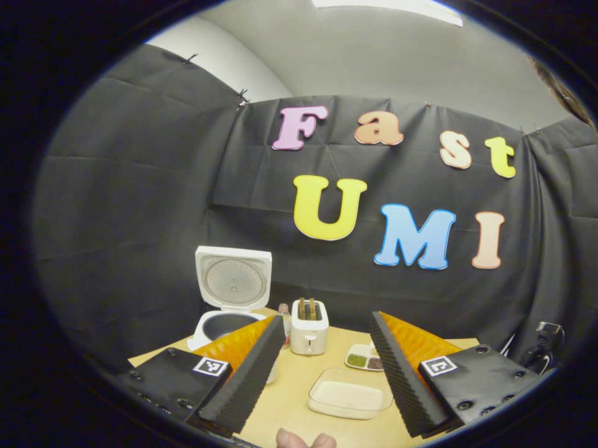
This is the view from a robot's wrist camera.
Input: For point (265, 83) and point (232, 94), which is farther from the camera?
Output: Point (265, 83).
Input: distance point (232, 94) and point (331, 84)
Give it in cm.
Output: 197.0 cm.
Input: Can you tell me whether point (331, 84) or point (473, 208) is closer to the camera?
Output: Point (473, 208).
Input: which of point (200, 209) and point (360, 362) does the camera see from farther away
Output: Point (200, 209).
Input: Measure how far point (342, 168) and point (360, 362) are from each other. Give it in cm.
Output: 100.4 cm.
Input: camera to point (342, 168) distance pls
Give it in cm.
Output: 95.2 cm.
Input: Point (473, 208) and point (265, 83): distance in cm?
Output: 298.6 cm.
